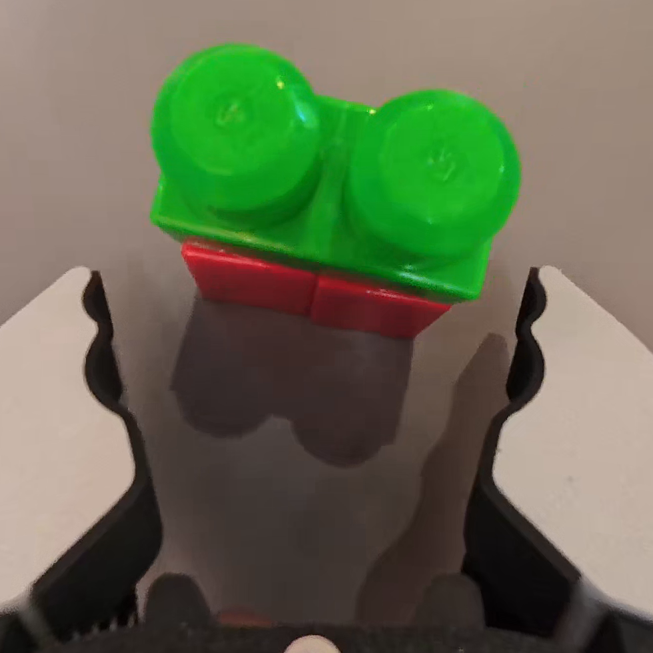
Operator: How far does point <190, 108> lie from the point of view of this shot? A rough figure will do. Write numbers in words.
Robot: seventy-nine millimetres
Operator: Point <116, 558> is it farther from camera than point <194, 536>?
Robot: no
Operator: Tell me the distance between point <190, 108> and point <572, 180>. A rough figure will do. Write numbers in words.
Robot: one hundred thirty-nine millimetres
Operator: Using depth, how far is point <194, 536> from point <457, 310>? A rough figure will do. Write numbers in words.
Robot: ninety-seven millimetres
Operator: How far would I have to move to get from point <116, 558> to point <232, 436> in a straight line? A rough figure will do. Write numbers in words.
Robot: eighty millimetres
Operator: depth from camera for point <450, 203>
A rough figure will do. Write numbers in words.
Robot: seventy-nine millimetres
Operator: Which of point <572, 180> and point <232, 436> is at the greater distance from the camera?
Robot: point <572, 180>
